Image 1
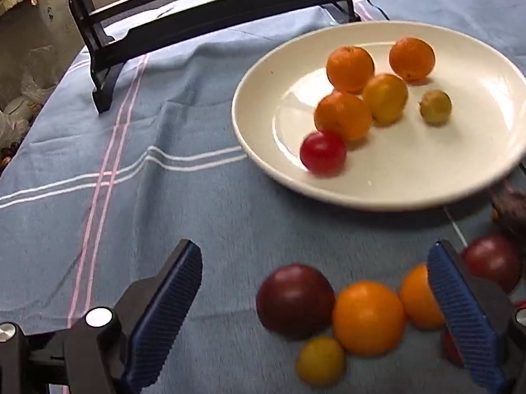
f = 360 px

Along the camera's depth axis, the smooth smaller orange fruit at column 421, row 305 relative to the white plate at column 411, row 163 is closer.
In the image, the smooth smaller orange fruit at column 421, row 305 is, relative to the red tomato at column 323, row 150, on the right.
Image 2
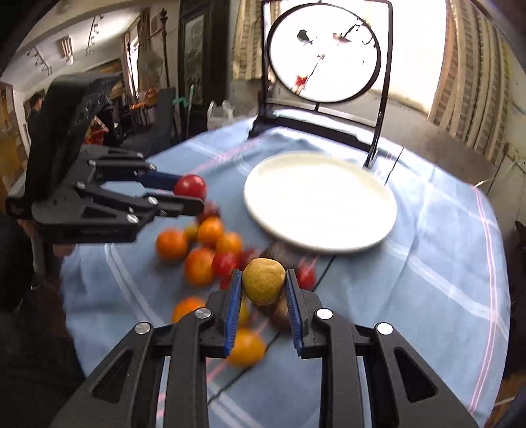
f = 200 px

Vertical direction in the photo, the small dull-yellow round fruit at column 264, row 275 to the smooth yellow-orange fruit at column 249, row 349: down.
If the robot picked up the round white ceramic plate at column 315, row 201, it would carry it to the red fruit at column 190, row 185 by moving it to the left in the frame.
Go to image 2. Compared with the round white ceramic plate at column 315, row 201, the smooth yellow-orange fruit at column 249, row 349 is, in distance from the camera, closer.
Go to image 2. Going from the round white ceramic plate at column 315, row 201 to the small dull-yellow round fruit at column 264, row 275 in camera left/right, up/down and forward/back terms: 8.6 centimeters left, 6.7 centimeters down and 22.6 centimeters back.
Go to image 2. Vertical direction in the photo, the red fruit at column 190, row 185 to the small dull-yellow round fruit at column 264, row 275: down.
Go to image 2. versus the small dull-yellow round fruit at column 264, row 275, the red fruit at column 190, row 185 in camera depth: farther
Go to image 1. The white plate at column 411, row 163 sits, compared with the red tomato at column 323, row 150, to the right in the photo.
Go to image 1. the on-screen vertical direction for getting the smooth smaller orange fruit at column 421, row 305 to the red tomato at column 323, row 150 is up
